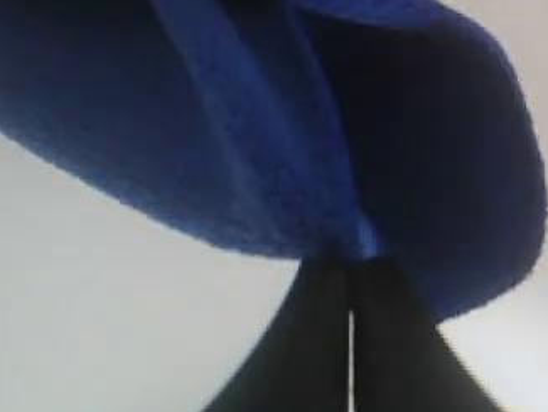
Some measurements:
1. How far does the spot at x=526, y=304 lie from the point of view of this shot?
0.43 metres
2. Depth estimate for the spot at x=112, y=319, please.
0.35 metres
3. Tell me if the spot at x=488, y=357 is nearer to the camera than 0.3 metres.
No
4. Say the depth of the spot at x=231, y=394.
0.08 metres
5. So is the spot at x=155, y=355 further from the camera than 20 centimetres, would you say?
Yes
